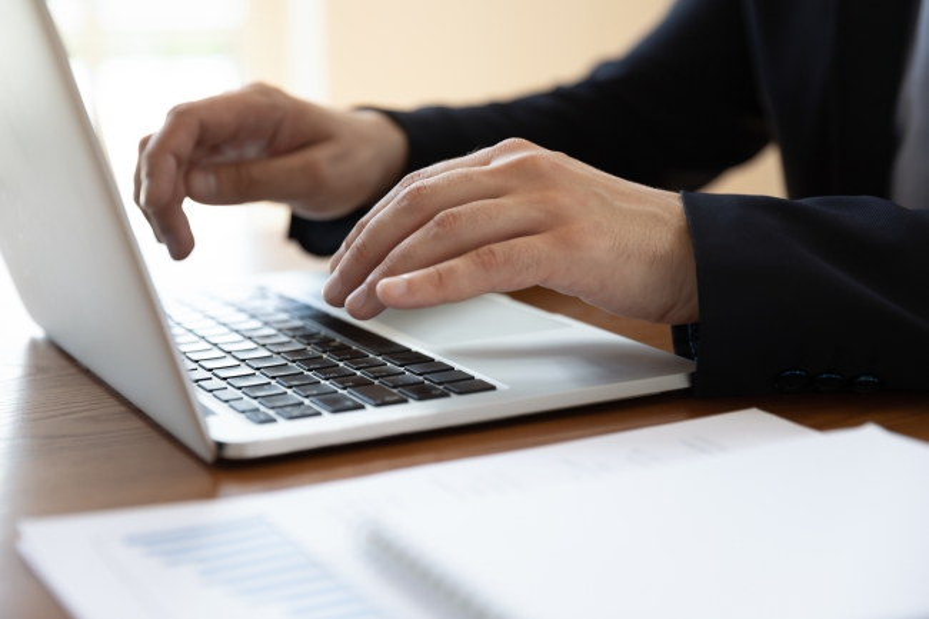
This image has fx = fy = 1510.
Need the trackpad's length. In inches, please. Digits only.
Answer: 4.3
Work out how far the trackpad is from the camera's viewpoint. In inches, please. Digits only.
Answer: 34.0
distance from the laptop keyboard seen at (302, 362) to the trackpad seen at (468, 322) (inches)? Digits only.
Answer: 5.0
